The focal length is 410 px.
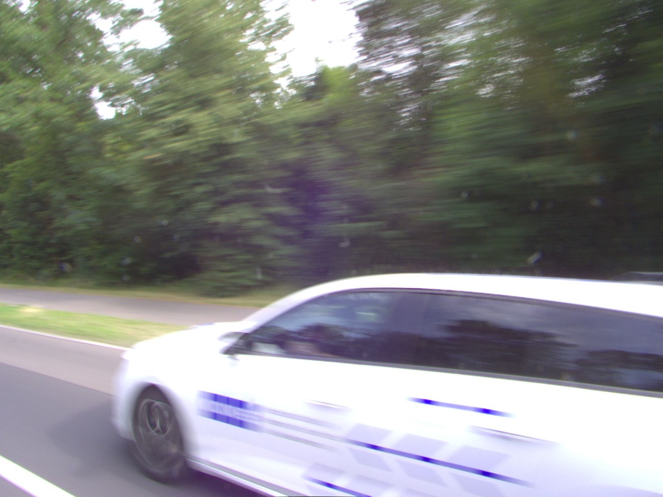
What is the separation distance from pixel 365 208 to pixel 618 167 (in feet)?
20.9

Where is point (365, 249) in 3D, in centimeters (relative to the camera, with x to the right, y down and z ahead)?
(120, 2, 1467)

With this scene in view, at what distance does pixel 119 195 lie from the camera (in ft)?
67.0

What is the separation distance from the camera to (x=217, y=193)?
13.9 metres

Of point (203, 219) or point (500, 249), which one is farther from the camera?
point (203, 219)

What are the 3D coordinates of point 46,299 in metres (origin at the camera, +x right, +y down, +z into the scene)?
(-10.58, 1.82, 14.57)

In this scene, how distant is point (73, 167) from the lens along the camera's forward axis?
20788 millimetres

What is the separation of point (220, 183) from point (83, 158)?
43.7 ft

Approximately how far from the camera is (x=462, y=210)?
397 inches

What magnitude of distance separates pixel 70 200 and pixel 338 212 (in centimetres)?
1680

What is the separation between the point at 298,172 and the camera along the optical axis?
24216 mm

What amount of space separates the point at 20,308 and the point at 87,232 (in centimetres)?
656

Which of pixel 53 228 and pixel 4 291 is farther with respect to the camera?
pixel 53 228

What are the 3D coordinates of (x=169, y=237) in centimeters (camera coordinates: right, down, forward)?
(-771, -47, 1905)

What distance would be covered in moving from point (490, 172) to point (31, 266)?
91.1 feet

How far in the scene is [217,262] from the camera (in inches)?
559

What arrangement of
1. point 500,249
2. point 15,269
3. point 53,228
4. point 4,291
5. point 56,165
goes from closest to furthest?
point 500,249
point 4,291
point 56,165
point 53,228
point 15,269

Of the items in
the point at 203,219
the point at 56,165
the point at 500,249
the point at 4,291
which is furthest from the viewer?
the point at 56,165

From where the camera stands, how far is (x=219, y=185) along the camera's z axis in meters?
13.3

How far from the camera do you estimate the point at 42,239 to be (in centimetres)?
2311

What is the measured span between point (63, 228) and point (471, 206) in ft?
80.4

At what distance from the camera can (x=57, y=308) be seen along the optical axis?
11535 mm

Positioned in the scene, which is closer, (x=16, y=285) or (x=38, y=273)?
(x=16, y=285)
